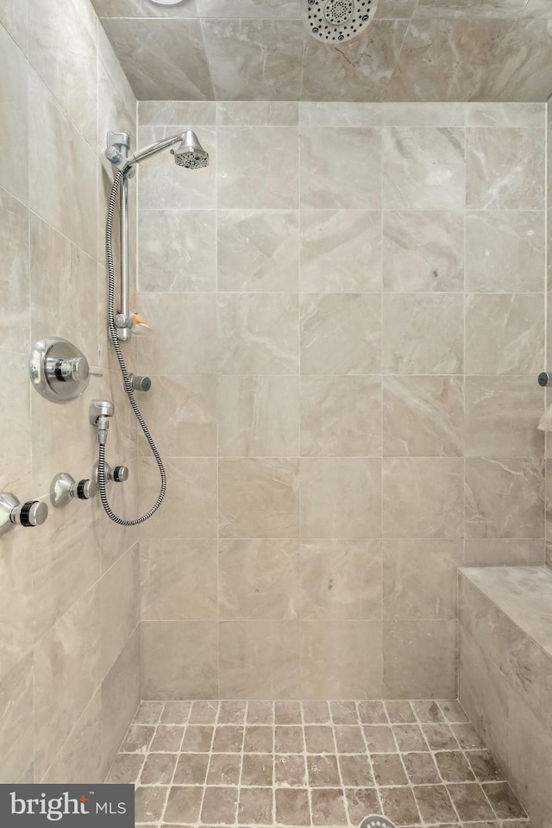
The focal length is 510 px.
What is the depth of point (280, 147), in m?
1.99
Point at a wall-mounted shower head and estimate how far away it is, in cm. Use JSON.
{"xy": [181, 153], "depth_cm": 163.9}
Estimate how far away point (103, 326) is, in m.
1.68
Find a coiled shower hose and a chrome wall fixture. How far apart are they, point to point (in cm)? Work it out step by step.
Coiled shower hose: at (126, 379), depth: about 177.3 cm
Chrome wall fixture: at (58, 370), depth: about 128.5 cm
Gap across the image: about 3.0 cm
Depth gap = 177.3 - 128.5 = 48.8 cm
Distance = sqrt(gap across the image^2 + depth gap^2) = sqrt(3.0^2 + 48.8^2) = 48.9 cm
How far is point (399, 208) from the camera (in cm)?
199.5
